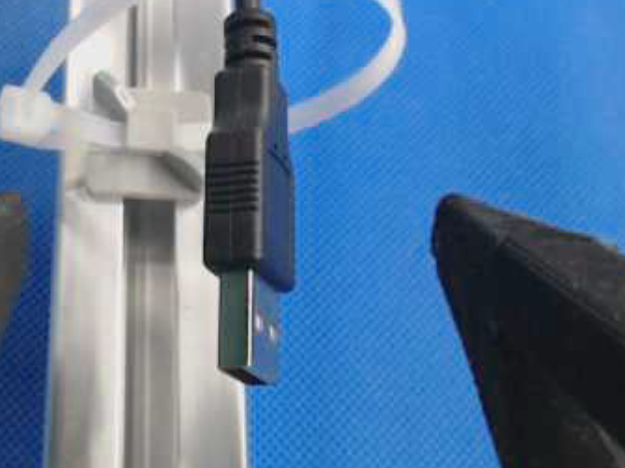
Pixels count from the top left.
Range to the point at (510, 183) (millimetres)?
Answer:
About 233 millimetres.
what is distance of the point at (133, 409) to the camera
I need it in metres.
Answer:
About 0.170 metres.
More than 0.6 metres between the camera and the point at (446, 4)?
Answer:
No.
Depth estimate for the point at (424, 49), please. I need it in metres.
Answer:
About 0.245 metres.
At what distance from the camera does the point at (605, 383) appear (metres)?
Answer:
About 0.104 metres.
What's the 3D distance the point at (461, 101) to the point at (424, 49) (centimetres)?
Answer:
About 1.4 centimetres.
